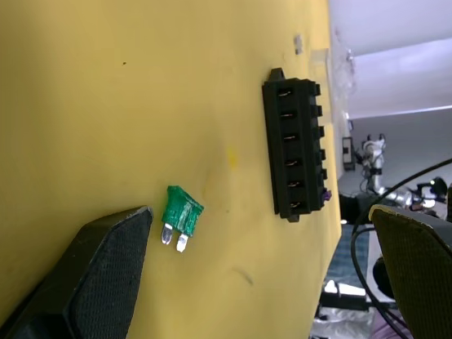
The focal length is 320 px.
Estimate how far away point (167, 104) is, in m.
0.11
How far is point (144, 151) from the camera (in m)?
0.10
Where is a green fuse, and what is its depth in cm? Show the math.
Position in the image: (179, 216)
Edges: (166, 243), (187, 194)
Size in the image = sqrt((187 - 166)**2 + (243 - 194)**2) = 53 px
Physical size ~ 1.9 cm
Depth = focal length * physical size / size in the image = 320 * 1.9 / 53 = 11.5 cm
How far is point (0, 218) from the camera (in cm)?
6.4
